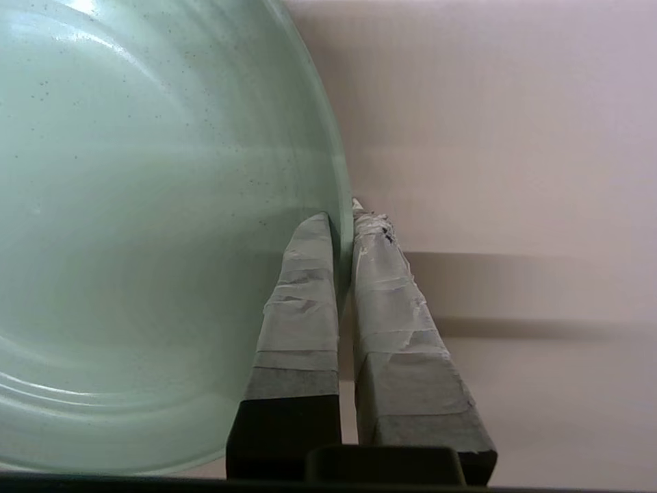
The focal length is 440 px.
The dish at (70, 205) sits 0.155 m from the camera.
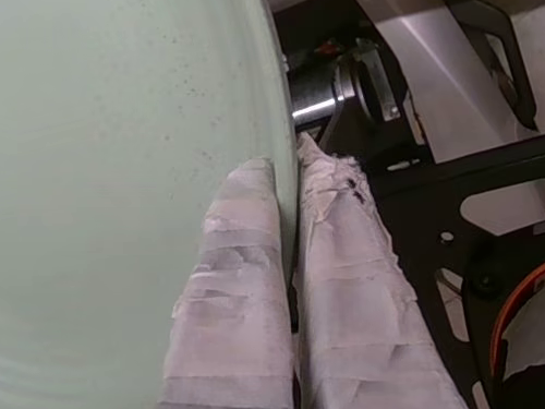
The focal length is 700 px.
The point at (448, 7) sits 0.879 m from the camera.
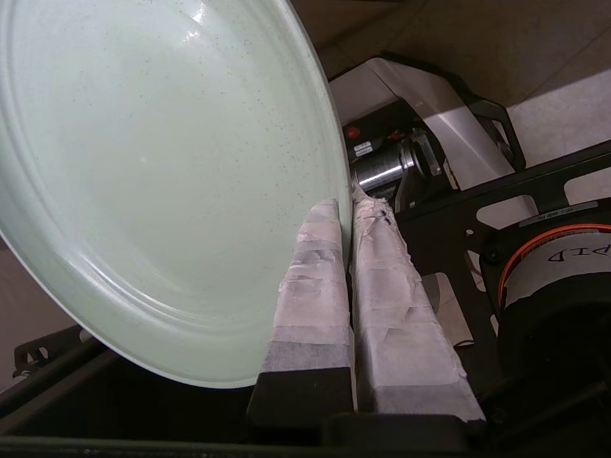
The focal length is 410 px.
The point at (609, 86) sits 0.878 m from the camera.
